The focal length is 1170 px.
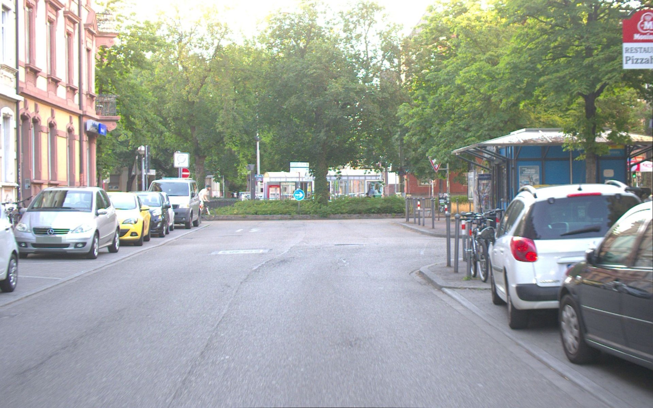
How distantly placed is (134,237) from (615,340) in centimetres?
2328

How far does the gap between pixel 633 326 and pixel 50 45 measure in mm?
34558

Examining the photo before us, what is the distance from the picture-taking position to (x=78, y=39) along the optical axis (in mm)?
45430

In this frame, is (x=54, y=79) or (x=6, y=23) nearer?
(x=6, y=23)

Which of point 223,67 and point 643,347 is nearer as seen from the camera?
point 643,347

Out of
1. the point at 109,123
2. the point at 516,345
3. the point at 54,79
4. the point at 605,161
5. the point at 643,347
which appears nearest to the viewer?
the point at 643,347

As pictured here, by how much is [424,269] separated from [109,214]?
7706 mm

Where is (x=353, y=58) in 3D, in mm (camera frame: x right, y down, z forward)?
(1610, -7640, 63545)

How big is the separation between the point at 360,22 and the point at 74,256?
3953cm

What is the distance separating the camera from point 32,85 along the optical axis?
123 ft

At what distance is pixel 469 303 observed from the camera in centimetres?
1569

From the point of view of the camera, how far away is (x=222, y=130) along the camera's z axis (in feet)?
209

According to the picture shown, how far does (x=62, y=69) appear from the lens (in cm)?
4296

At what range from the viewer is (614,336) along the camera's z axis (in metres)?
9.03

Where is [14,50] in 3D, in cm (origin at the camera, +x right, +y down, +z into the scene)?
(-963, -461, 3627)

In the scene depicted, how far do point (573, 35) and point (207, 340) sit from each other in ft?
73.4

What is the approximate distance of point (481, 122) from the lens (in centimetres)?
4598

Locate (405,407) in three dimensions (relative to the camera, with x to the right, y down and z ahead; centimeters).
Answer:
(58, 147, 828)

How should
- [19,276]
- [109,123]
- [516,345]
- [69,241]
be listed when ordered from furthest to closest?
[109,123], [69,241], [19,276], [516,345]

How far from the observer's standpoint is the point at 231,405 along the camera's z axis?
821 centimetres

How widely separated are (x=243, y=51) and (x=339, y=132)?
21.7ft

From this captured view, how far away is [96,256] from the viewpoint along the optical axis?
83.1 feet

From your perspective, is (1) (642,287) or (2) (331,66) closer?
(1) (642,287)
